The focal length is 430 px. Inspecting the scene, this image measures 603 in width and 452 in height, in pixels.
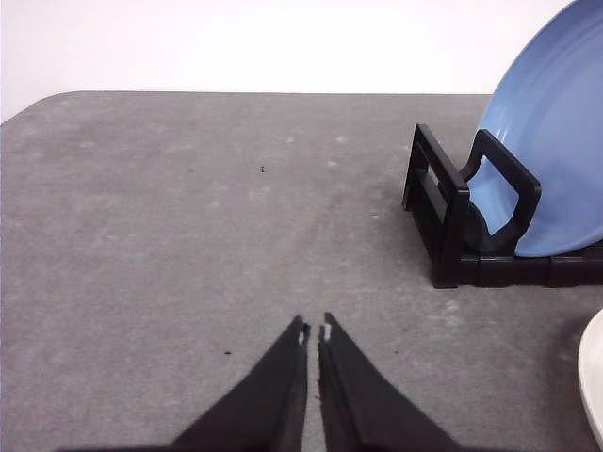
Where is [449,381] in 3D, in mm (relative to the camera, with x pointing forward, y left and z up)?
(242, -77, -88)

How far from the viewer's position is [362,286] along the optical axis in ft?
1.008

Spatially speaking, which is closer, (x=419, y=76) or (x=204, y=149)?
(x=204, y=149)

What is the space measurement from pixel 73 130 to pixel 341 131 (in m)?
0.342

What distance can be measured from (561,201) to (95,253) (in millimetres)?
355

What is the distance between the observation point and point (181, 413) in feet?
0.728

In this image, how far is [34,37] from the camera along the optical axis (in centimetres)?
64.7

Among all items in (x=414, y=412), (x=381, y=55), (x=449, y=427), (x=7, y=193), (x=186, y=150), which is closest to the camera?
(x=414, y=412)

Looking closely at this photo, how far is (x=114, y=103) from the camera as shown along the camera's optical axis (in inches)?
25.45

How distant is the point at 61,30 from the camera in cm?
64.4

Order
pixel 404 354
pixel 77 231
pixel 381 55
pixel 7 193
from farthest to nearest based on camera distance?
pixel 381 55 → pixel 7 193 → pixel 77 231 → pixel 404 354

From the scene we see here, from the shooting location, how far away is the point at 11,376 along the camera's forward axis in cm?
23.9

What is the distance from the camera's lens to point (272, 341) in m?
0.264

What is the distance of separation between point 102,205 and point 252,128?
236 mm

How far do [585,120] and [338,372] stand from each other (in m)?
0.328

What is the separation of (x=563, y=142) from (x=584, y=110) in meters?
0.027

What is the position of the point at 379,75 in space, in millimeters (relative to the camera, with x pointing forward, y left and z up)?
(692, -105, 242)

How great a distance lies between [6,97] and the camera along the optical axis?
2.280ft

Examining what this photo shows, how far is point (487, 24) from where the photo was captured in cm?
65.4

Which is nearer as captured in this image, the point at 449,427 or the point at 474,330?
the point at 449,427

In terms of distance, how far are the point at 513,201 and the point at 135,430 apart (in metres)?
0.282

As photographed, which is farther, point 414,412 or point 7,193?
point 7,193

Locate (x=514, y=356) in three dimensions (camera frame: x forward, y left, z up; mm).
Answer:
(258, -121, -79)
